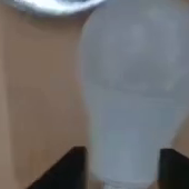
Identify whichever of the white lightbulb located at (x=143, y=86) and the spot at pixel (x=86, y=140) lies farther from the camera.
spot at pixel (x=86, y=140)

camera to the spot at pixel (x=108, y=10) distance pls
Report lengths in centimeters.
17.6

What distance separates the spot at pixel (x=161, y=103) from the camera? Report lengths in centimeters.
16.6

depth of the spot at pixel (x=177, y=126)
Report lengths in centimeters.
17.3

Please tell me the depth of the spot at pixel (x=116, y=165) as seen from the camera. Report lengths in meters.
0.164

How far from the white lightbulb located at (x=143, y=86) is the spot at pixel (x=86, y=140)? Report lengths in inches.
1.8

